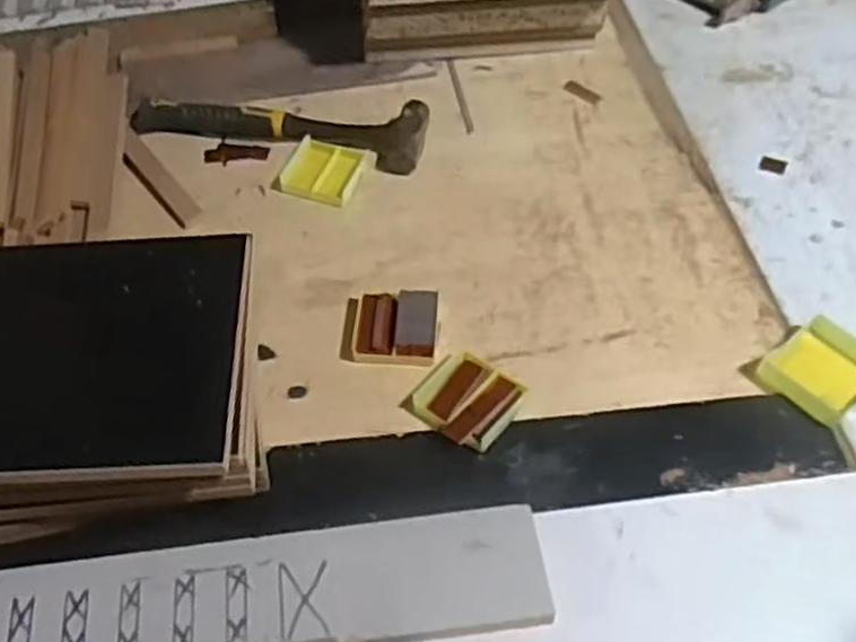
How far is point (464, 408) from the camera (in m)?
0.603
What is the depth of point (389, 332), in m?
0.634
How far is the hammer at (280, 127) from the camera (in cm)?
78.0
